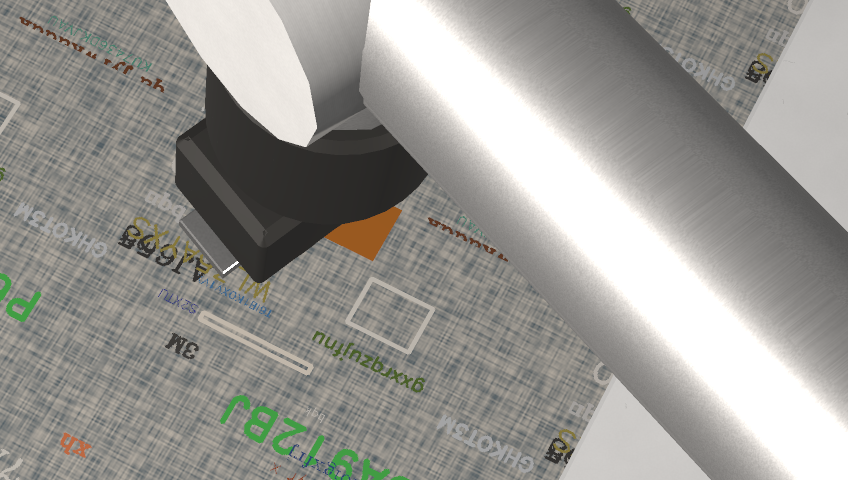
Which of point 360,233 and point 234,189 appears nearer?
point 234,189

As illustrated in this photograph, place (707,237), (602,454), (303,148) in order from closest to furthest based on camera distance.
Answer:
1. (707,237)
2. (303,148)
3. (602,454)

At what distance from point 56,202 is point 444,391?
0.308m

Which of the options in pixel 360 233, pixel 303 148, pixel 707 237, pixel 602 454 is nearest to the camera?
pixel 707 237

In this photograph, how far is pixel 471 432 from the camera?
5.916 ft

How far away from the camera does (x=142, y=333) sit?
182.0 cm

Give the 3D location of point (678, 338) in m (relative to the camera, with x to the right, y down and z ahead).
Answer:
(0.056, 0.022, 0.573)

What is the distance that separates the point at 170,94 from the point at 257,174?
45.83 inches

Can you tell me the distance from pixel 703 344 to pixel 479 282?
1281mm

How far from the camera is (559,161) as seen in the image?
58.8 cm

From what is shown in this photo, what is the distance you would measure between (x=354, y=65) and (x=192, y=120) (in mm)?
1280

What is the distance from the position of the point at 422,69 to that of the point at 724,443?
11.3 centimetres

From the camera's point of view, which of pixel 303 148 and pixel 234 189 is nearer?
pixel 303 148

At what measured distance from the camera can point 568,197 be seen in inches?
23.07

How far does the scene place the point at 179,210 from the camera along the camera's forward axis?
6.102 ft

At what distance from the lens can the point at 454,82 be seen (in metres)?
0.601

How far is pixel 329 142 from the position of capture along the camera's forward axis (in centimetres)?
70.7

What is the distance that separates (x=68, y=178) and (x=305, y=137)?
49.08 inches

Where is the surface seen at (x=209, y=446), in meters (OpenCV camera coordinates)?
(-0.147, 0.141, 1.788)

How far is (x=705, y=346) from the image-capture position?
1.867 ft

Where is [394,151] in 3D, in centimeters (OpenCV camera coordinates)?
(-0.8, -2.4, 71.7)

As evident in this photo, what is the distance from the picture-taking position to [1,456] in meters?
1.777
